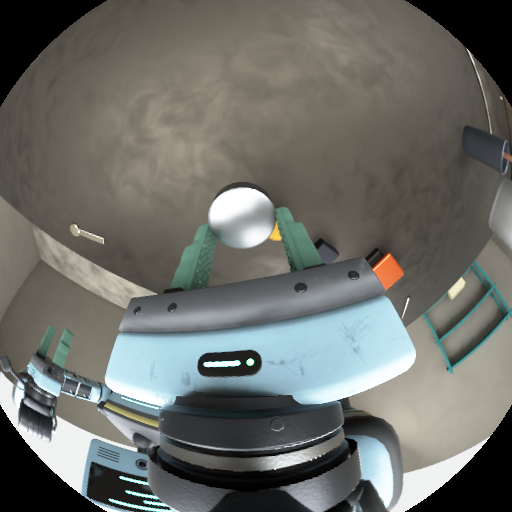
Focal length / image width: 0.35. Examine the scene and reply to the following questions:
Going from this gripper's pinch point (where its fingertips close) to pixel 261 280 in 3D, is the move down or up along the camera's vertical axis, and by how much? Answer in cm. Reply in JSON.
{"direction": "down", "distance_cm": 3.5}

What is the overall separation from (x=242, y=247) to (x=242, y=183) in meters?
0.055

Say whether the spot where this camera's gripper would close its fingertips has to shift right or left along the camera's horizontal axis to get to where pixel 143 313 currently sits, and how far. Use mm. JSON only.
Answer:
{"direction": "left", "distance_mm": 39}

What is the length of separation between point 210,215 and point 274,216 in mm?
51

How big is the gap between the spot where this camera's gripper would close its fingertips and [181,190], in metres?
0.165

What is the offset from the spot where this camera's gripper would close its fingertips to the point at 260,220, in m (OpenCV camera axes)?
(0.014, -0.002, -0.010)

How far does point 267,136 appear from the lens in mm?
210

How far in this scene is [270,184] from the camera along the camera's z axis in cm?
25.7

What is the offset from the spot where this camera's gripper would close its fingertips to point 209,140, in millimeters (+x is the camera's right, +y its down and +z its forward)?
(-55, -135, 57)

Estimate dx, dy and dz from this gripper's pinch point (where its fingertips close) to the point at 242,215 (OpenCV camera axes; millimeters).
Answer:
(0, -6, -14)

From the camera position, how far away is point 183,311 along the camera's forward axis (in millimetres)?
62

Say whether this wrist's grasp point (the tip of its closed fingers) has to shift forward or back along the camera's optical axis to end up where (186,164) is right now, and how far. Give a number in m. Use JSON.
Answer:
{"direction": "forward", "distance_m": 0.075}

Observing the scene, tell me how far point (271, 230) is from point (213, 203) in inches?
2.06

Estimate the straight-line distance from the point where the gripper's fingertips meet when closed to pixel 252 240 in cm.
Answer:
1.5

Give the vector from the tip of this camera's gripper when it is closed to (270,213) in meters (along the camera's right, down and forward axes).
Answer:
(0.021, -0.007, -0.013)

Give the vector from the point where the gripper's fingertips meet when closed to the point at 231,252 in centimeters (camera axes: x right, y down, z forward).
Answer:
(-3.6, 1.9, 18.5)

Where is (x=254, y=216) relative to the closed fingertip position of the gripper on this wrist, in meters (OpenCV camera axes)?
(0.009, -0.005, -0.012)

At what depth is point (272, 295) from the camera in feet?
0.198

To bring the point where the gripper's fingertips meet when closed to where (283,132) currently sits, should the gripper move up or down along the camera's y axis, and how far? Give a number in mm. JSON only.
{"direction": "up", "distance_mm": 147}

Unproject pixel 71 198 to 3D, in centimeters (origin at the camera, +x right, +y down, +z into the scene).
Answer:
(-38.4, -12.0, 21.4)
